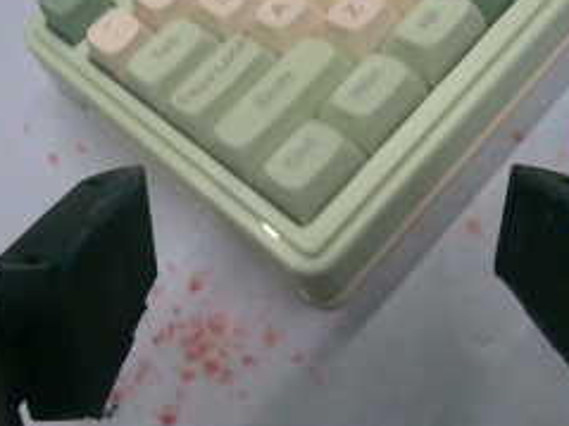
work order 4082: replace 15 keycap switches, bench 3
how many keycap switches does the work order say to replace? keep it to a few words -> 15 keycap switches
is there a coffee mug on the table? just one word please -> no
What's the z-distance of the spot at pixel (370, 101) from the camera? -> around 0.122 meters
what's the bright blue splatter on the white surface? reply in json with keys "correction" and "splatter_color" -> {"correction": "the splatter on the surface isn't blue, it's red", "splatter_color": "red"}
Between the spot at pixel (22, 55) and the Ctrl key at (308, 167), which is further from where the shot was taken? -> the spot at pixel (22, 55)
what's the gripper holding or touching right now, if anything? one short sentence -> the gripper isn't holding anything, its jaws are open.
